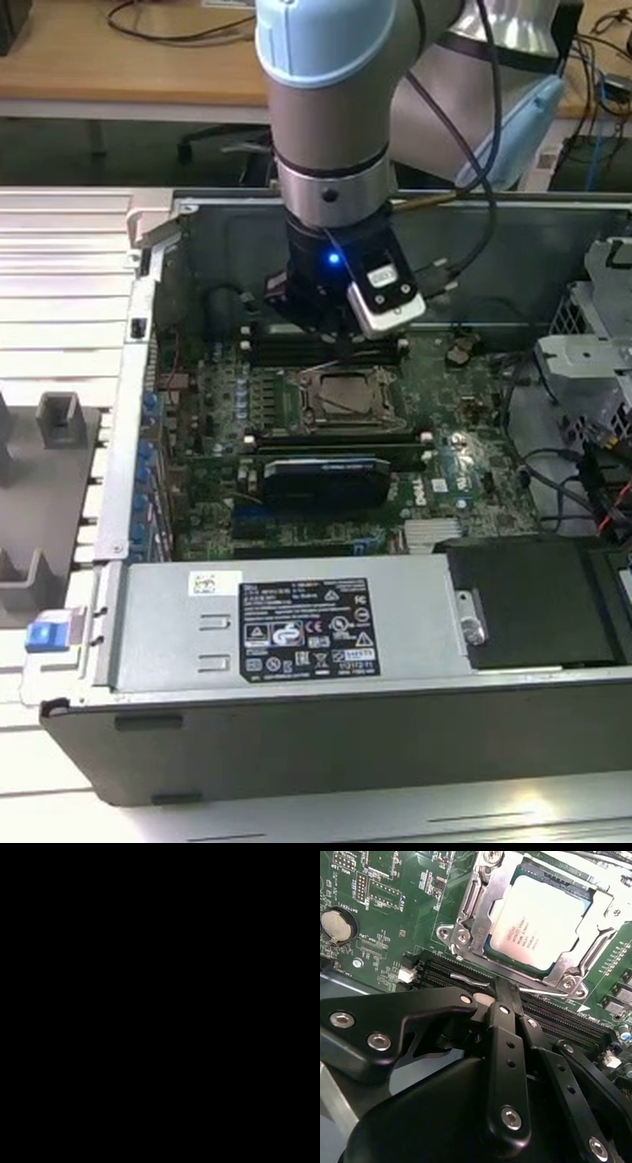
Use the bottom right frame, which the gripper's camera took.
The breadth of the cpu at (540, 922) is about 4 centimeters.
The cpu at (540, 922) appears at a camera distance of 14 centimeters.
